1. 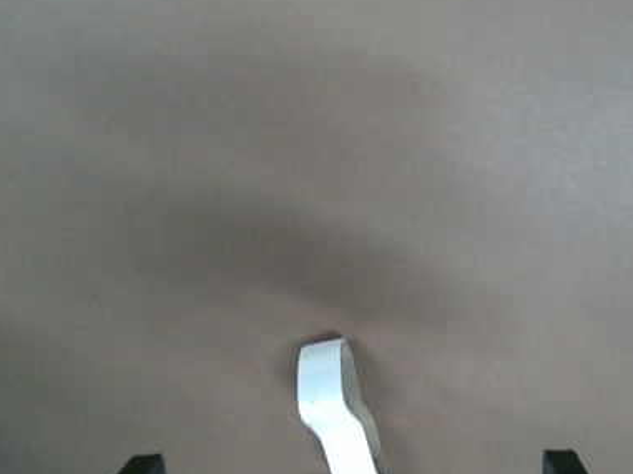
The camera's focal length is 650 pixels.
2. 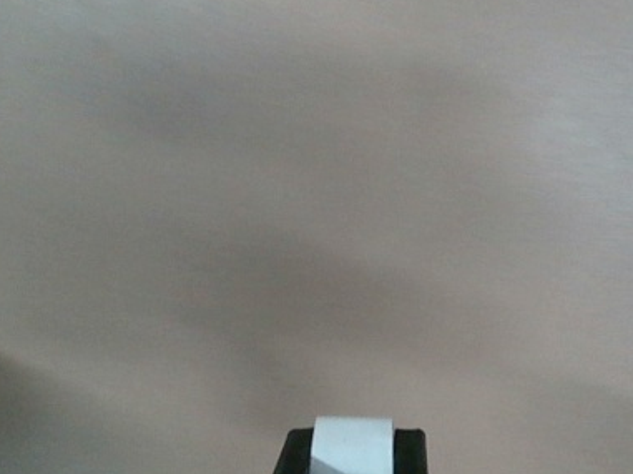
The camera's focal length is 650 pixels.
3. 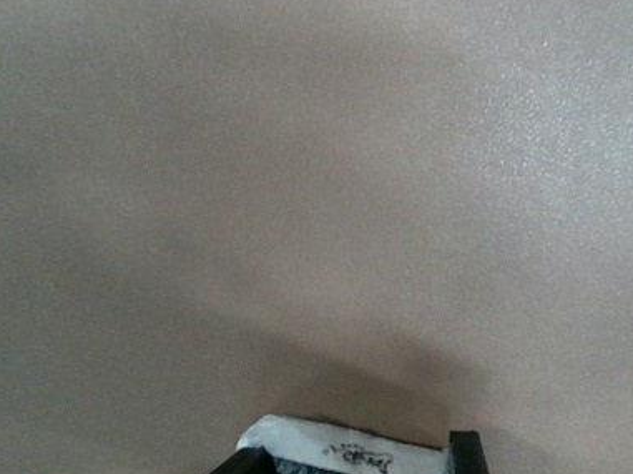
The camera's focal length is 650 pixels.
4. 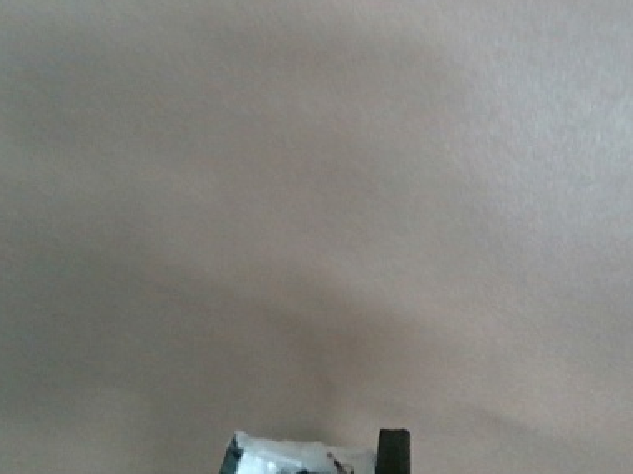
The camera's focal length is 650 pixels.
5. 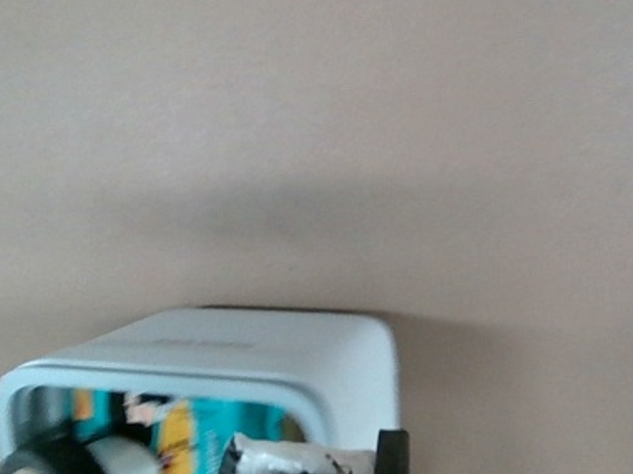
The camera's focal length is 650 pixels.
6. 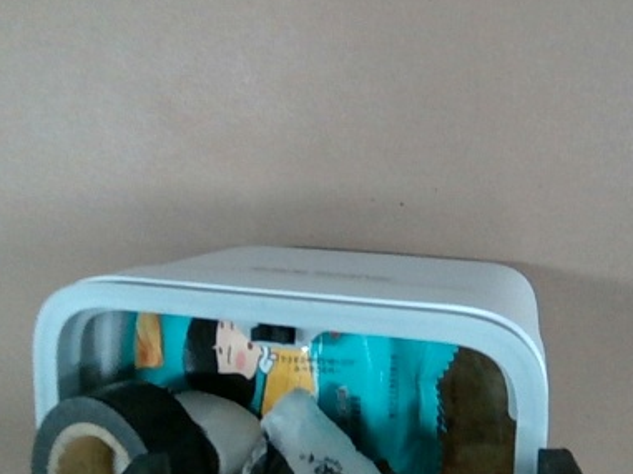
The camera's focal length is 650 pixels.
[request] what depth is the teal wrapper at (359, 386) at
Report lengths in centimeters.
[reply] 18.7 cm
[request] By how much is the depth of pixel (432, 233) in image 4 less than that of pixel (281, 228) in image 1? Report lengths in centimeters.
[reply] 8.9 cm
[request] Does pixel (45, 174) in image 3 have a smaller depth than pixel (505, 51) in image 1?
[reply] Yes
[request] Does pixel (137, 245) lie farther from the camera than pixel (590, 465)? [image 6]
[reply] Yes
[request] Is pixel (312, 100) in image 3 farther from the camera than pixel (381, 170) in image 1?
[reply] No
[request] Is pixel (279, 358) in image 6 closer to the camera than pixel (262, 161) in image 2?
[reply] Yes
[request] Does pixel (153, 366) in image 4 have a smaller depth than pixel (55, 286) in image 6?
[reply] Yes
